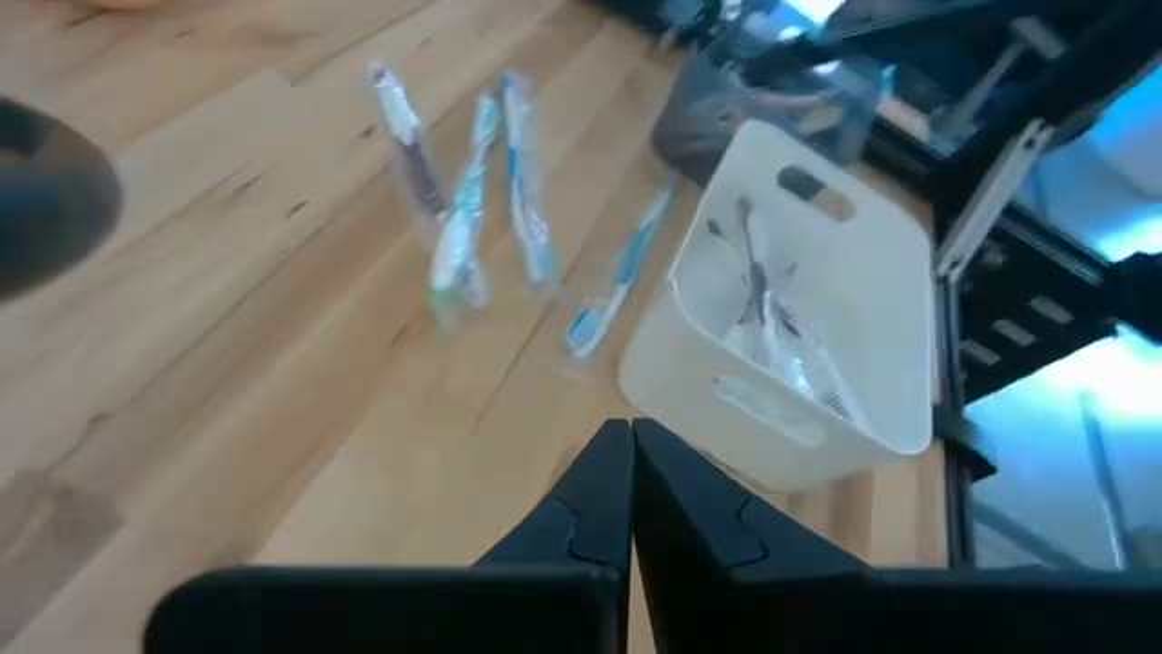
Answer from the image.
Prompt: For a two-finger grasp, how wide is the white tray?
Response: 6.4 inches

